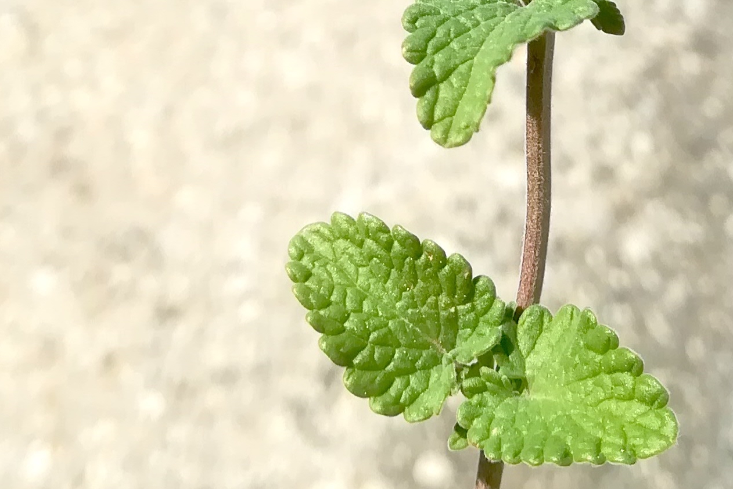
1. Sanity check: how long is the pair of opposite leaves at pixel 473,350 really (millimeters)? Roughly is fine. Number only.
48
